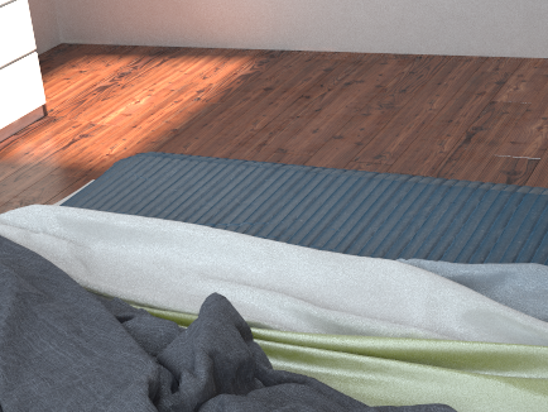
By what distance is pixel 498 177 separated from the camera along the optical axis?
319 centimetres

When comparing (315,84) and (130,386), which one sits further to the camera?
(315,84)

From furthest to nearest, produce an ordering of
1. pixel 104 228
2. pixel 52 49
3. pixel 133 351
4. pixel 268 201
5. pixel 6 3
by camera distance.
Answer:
pixel 52 49
pixel 6 3
pixel 268 201
pixel 104 228
pixel 133 351

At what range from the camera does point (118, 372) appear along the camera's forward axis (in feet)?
5.53

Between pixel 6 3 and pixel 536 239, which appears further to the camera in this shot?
pixel 6 3

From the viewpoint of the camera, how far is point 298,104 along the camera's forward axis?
3.91 meters

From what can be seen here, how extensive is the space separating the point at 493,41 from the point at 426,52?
27 cm

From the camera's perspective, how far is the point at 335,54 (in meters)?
4.35

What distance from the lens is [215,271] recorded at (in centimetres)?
217

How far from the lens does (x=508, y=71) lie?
12.9 ft

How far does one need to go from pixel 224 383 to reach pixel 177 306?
0.40 m

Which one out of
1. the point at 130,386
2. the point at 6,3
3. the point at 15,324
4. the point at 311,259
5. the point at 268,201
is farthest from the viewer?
the point at 6,3

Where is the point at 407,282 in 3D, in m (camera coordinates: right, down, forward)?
(0.22, 0.12, 1.97)

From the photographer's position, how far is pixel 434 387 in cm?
172

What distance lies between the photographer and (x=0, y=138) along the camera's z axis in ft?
13.0

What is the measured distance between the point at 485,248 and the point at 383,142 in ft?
4.37

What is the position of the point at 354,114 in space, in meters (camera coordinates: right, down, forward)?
(0.27, -0.30, 3.76)

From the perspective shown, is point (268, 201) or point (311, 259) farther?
point (268, 201)

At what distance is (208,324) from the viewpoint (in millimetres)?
1661

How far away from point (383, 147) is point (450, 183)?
101 cm

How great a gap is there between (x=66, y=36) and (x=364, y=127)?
6.28 feet

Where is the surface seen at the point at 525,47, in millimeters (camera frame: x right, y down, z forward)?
(908, -560, 4017)

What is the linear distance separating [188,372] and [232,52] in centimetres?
308
